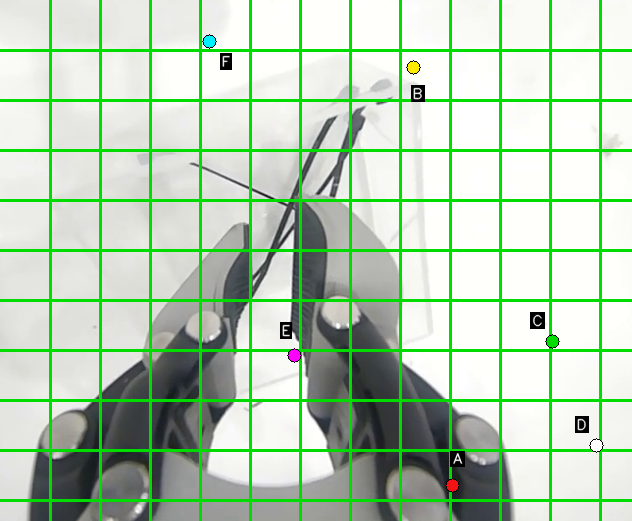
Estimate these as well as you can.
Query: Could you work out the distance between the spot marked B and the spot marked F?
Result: approximately 2.7 in
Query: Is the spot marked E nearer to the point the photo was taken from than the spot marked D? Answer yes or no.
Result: yes
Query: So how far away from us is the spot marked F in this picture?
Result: approximately 4.2 in
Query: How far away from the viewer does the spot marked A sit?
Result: approximately 2.7 in
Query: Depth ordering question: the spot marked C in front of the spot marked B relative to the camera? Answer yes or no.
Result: no
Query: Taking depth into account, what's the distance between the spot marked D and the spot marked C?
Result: approximately 6.3 in
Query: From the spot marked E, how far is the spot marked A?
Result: approximately 5.3 in
